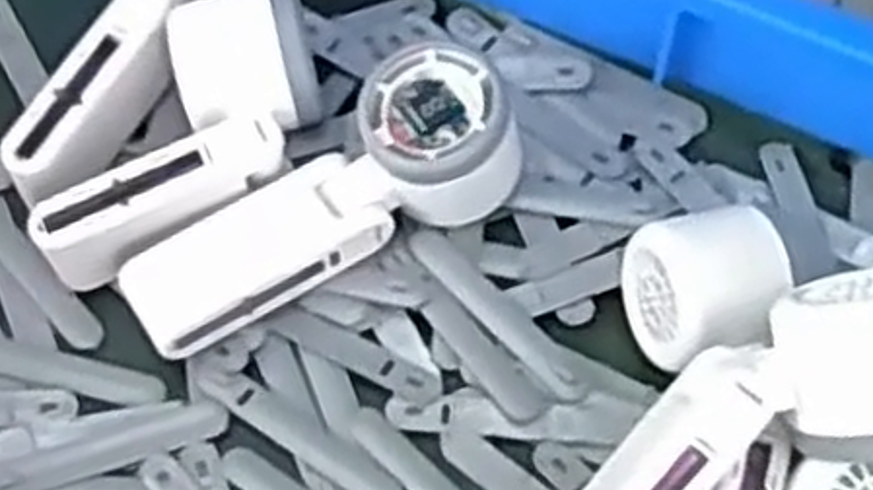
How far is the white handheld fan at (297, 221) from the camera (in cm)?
54.1
